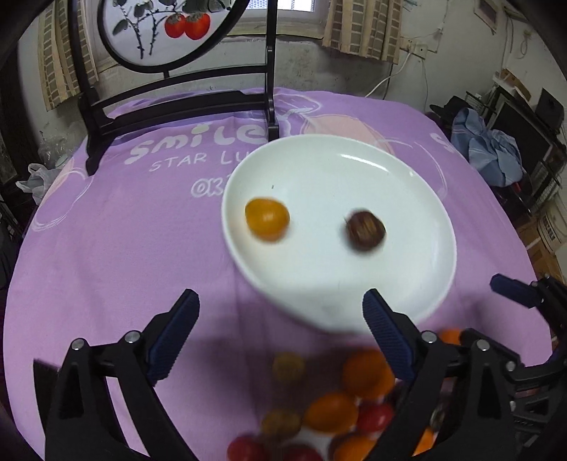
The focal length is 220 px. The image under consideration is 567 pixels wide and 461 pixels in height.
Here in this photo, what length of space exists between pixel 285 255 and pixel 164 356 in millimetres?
144

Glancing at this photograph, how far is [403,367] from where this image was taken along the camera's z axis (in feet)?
0.20

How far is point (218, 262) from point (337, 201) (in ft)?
0.48

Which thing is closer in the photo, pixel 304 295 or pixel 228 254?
pixel 304 295

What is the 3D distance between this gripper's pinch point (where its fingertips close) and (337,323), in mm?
51

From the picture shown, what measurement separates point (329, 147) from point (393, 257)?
17.0cm

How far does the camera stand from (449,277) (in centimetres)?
16.0

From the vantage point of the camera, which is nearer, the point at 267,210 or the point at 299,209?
the point at 267,210

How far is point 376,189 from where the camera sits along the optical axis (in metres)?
0.26

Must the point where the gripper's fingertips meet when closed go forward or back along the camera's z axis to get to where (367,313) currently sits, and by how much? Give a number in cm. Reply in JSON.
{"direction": "back", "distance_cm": 2.5}

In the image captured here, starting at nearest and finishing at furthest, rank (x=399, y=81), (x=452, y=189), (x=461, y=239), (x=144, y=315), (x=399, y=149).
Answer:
(x=144, y=315) < (x=461, y=239) < (x=452, y=189) < (x=399, y=149) < (x=399, y=81)

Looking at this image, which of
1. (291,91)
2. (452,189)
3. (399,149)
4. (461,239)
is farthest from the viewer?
(291,91)

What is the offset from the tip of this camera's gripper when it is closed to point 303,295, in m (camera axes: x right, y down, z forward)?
(0.019, 0.017, 0.043)

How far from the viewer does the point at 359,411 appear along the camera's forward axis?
0.370 feet

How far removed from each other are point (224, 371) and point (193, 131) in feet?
1.16

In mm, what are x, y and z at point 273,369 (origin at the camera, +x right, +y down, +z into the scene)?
(-5, 97, 134)

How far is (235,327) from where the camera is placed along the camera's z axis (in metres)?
0.16

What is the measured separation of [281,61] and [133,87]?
0.69 meters

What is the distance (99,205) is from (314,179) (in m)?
0.30

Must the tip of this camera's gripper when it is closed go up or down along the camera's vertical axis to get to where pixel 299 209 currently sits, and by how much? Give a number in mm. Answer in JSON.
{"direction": "up", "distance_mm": 61}

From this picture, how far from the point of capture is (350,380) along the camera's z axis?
121mm

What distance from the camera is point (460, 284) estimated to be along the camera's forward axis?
188 millimetres

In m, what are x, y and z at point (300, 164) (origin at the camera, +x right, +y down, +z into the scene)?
(0.026, -0.088, 0.269)

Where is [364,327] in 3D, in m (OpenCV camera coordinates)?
(0.060, 0.067, 0.137)

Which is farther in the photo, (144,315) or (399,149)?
(399,149)

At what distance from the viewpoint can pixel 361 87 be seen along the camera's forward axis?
847 mm

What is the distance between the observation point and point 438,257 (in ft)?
0.62
